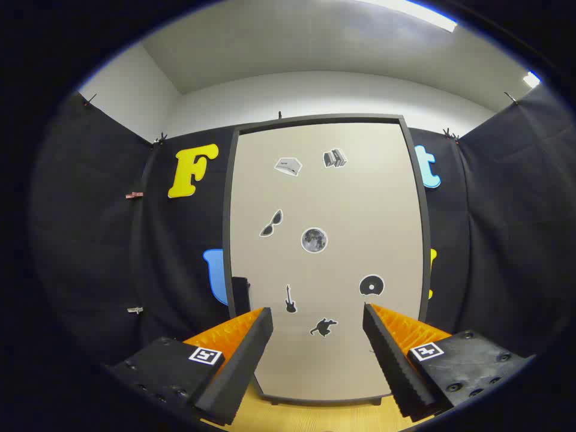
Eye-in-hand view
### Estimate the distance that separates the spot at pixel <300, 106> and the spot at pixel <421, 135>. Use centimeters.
roughly 75.6 cm

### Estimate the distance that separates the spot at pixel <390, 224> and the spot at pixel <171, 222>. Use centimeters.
roughly 102.6 cm

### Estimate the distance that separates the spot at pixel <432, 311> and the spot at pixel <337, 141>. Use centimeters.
roughly 95.8 cm

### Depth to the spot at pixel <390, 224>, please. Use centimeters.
roughly 30.6 cm

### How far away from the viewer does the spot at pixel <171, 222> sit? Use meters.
roughly 0.936 m

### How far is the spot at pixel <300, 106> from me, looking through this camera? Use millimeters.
roughly 1068 mm

